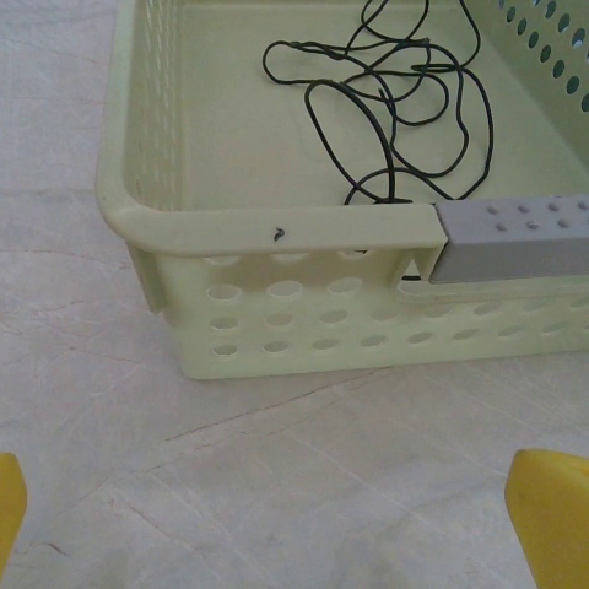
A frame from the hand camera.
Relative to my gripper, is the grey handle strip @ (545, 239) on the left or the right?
Right
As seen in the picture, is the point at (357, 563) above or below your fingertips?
Below
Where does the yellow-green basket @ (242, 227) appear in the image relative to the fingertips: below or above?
Above
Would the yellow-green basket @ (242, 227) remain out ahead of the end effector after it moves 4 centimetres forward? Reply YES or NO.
NO
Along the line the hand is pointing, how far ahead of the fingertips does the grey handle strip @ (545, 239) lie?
About 1.7 centimetres
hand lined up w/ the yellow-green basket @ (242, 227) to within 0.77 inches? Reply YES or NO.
NO
